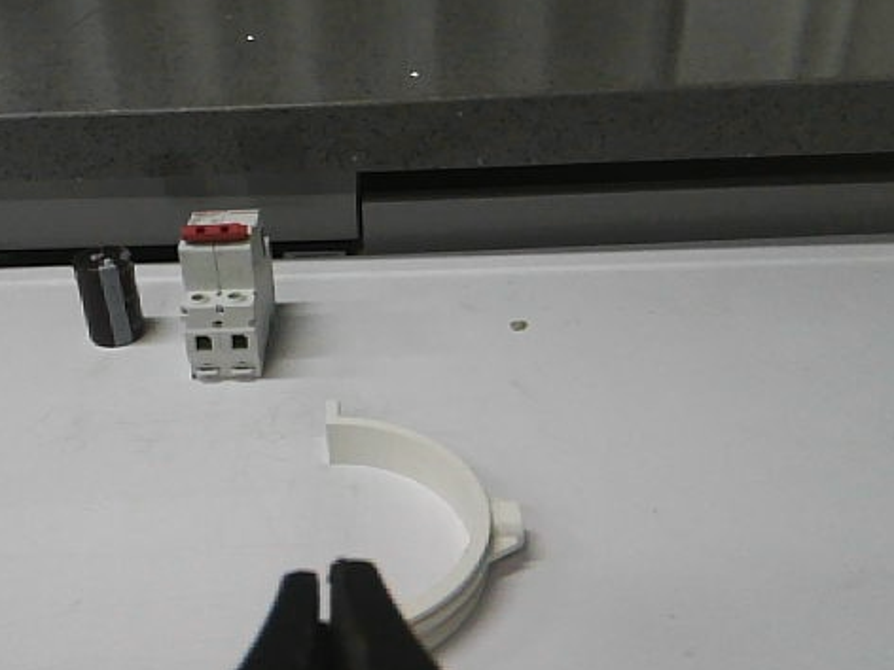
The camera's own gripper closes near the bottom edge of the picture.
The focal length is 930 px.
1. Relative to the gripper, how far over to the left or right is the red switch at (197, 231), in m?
I'd say 0.062m left.
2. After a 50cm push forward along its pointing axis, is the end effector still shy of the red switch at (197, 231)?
No.
